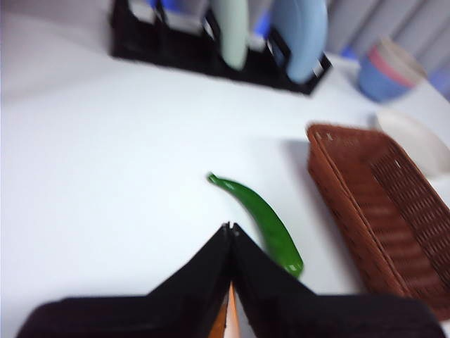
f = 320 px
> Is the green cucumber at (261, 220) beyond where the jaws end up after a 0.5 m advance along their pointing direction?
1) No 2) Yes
1) No
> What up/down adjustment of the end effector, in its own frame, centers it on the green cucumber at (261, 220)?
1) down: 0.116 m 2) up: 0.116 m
1) down: 0.116 m
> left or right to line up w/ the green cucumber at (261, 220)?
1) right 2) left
1) right
